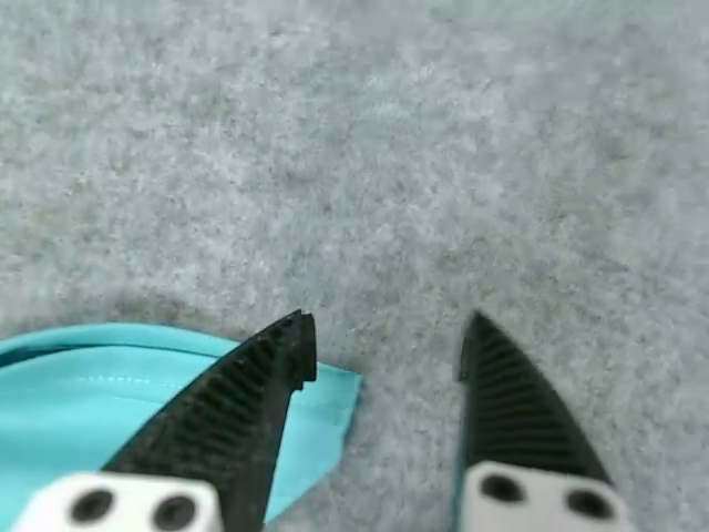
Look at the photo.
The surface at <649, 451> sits 171 millimetres from the camera.
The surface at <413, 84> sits 160 millimetres from the camera.
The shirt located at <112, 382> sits 136 millimetres from the camera.
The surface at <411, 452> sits 158 millimetres from the camera.
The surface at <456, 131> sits 163 millimetres from the camera.
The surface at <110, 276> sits 146 millimetres from the camera.
